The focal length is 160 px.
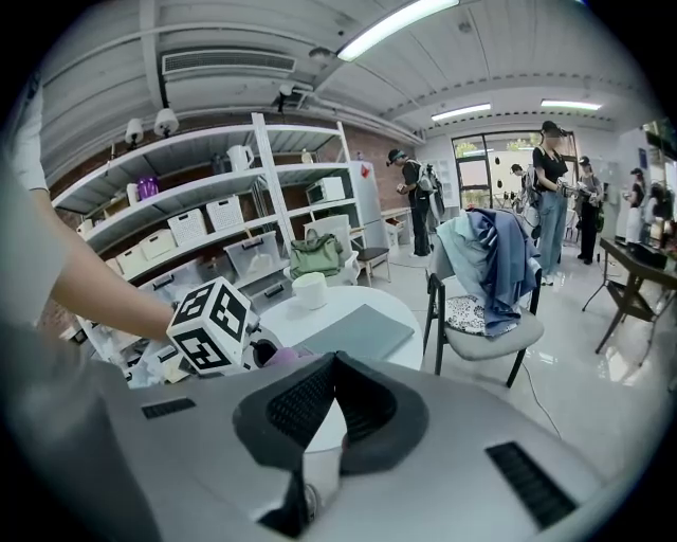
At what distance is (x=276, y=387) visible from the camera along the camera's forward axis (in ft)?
0.211

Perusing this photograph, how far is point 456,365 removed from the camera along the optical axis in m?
0.743

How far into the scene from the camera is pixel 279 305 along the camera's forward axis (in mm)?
546

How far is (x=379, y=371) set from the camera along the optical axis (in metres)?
0.081

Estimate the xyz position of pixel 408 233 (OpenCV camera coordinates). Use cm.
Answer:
(145.3, -85.8, 306.7)

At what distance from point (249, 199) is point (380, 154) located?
9.581ft

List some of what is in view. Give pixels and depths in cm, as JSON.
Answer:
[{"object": "notebook", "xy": [353, 329], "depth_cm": 33.6}]

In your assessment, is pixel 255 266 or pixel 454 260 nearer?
pixel 454 260

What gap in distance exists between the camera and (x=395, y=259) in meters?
2.498

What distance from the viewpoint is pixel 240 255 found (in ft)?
3.699

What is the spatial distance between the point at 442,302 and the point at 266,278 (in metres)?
1.317

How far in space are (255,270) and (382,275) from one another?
1.528m

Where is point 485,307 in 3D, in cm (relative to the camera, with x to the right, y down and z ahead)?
(62.6, 13.7, 53.2)

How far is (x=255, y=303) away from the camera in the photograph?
123.0 centimetres

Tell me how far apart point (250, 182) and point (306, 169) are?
56.3cm

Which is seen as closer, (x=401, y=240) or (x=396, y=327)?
(x=396, y=327)

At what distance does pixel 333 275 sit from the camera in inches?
50.30

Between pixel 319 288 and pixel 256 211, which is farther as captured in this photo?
pixel 256 211
